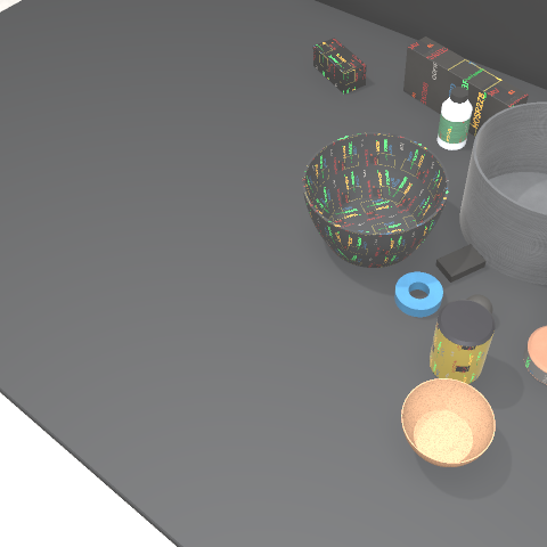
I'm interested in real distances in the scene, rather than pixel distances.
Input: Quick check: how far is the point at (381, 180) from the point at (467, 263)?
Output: 21.3 cm
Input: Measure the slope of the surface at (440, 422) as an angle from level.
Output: 0°
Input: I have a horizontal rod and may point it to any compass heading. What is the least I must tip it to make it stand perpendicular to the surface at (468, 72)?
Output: 90°
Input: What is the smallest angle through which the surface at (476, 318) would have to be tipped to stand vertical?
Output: 90°
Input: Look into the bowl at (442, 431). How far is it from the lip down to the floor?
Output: 5.0 cm
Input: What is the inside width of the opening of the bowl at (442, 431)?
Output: 11.4 cm
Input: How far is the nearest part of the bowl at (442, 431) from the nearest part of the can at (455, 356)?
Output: 2.3 cm
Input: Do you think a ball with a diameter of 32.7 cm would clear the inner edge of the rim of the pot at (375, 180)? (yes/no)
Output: no
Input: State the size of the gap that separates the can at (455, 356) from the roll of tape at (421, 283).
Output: 5.2 cm
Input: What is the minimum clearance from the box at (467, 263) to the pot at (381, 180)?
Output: 3.4 cm
